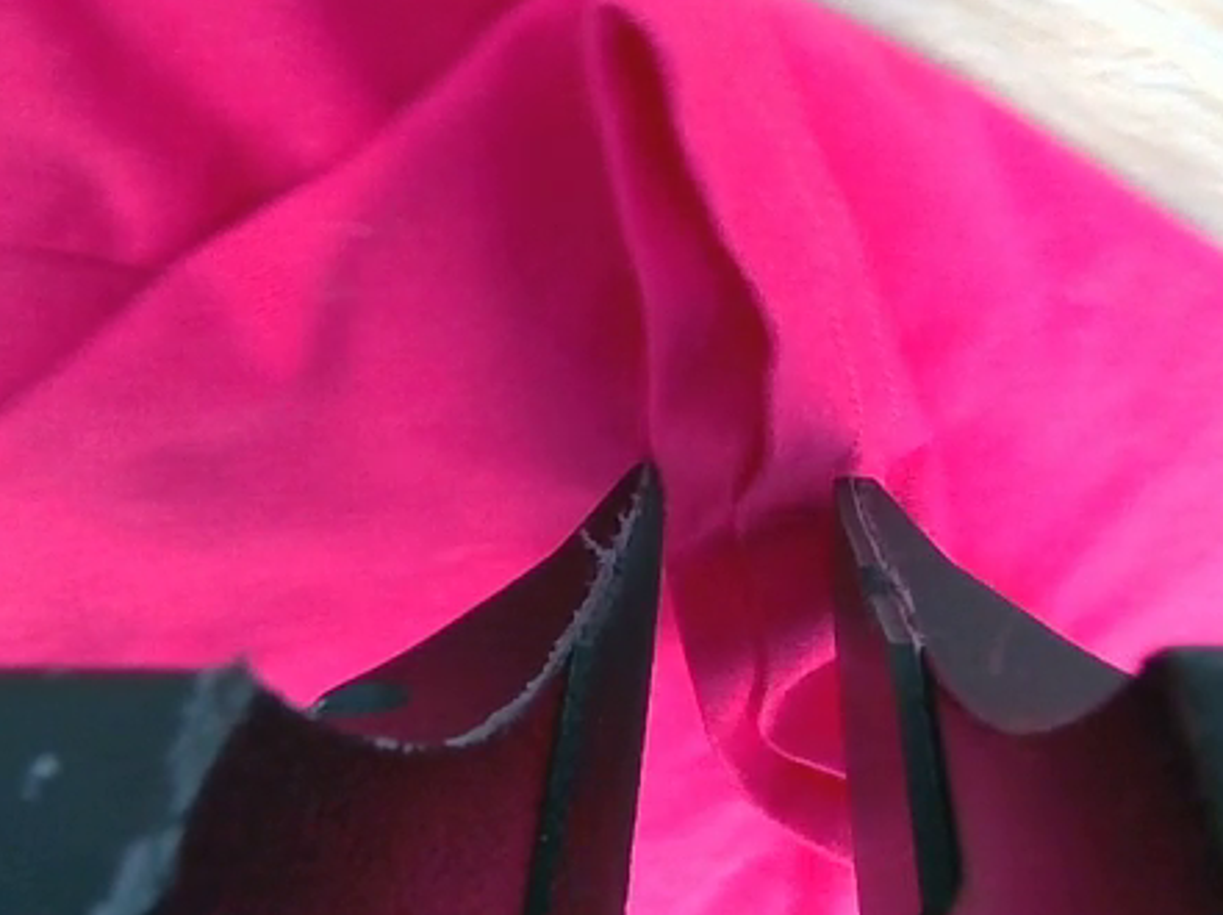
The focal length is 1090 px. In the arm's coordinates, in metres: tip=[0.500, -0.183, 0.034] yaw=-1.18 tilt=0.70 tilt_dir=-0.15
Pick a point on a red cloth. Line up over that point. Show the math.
Red cloth: pixel (719, 331)
Spot straight below the gripper: (747, 492)
Offset right in the picture ≈ -0.003 m
Offset up in the picture ≈ 0.023 m
Picture right, in the arm's axes = (cos(yaw), sin(yaw)) = (cos(-1.18), sin(-1.18)) = (0.381, -0.925)
Picture up, in the arm's axes = (-sin(yaw), cos(yaw)) = (0.925, 0.381)
Move = offset right × picture right + offset up × picture up = -0.003 × (0.381, -0.925) + 0.023 × (0.925, 0.381) = (0.020, 0.012) m
New position = tip + move = (0.500, -0.183) + (0.020, 0.012) = (0.520, -0.171) m
Distance to move = √(0.020² + 0.012²) = 0.023 m
Lined up before moving (within 0.02 m)? 0.023 ≥ 0.02, so no
